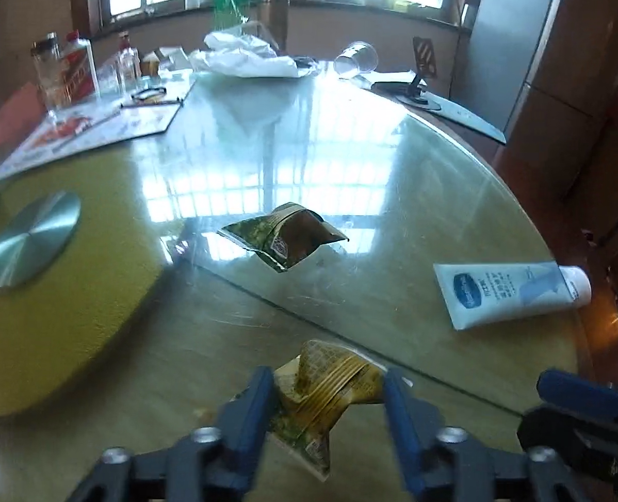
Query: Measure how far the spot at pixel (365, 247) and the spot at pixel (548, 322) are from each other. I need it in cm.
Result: roughly 14.8 cm
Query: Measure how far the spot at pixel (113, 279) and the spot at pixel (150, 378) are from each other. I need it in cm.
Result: roughly 6.8 cm
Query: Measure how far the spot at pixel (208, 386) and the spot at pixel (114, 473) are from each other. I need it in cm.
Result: roughly 9.2 cm
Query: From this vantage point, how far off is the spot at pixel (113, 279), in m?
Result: It's about 0.170 m away.
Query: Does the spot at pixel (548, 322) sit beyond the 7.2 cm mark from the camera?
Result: yes
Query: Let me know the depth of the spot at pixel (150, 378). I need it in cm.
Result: It's roughly 14.3 cm from the lens.
